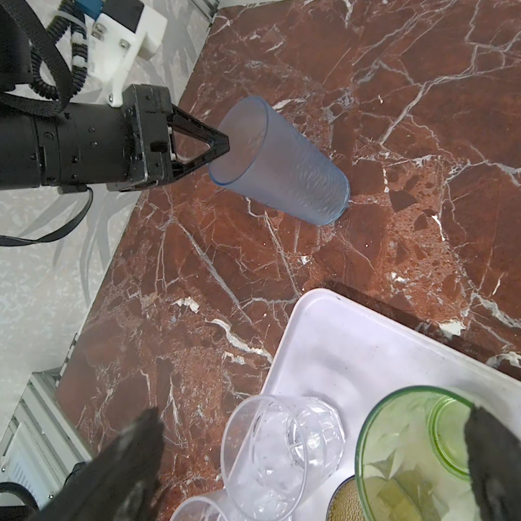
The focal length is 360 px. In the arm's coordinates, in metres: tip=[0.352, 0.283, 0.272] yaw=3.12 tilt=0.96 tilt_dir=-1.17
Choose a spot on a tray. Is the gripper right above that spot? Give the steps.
Tray: pixel (349, 355)
Spot straight below the gripper: (427, 402)
Offset right in the picture ≈ -0.105 m
Offset up in the picture ≈ 0.031 m
Picture right, in the arm's axes = (cos(yaw), sin(yaw)) = (cos(3.12), sin(3.12)) = (-1.000, 0.022)
Picture up, in the arm's axes = (-sin(yaw), cos(yaw)) = (-0.022, -1.000)
Move = offset right × picture right + offset up × picture up = -0.105 × (-1.000, 0.022) + 0.031 × (-0.022, -1.000) = (0.104, -0.033) m
New position = tip + move = (0.352, 0.283) + (0.104, -0.033) = (0.456, 0.250) m
Length of the move = √(0.104² + (-0.033)²) = 0.109 m
Lined up (within 0.02 m)? 0.109 ≥ 0.02, so no
